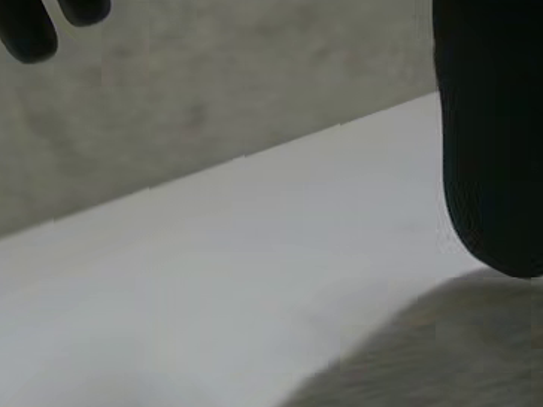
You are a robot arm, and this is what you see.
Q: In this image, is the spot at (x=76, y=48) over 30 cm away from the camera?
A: Yes
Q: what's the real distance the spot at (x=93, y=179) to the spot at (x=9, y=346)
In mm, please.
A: 290 mm
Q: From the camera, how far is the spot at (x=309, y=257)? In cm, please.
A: 44.2 cm
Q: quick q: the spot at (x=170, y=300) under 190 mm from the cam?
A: No
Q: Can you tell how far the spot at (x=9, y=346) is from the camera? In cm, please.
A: 41.7 cm
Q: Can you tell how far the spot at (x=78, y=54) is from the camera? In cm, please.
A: 63.4 cm
